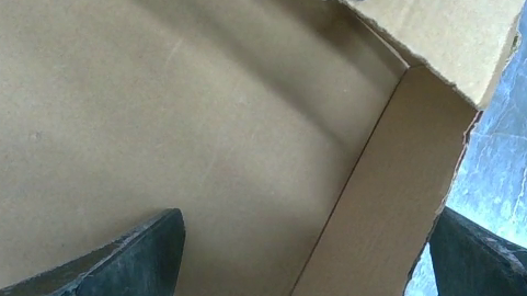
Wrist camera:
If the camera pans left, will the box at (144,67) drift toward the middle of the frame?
yes

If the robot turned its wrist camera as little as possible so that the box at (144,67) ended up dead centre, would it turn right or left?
left

